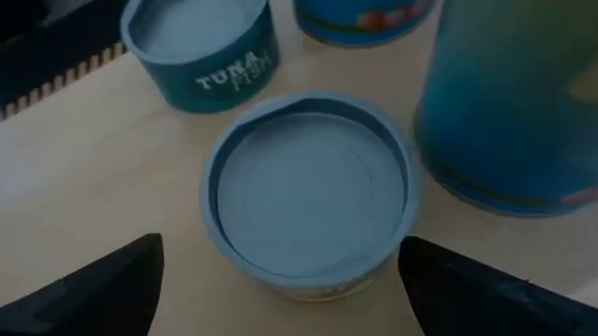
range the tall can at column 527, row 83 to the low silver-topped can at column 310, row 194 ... 5.8 centimeters
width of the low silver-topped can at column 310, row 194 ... 6.2 centimeters
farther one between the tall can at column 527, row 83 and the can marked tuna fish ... the can marked tuna fish
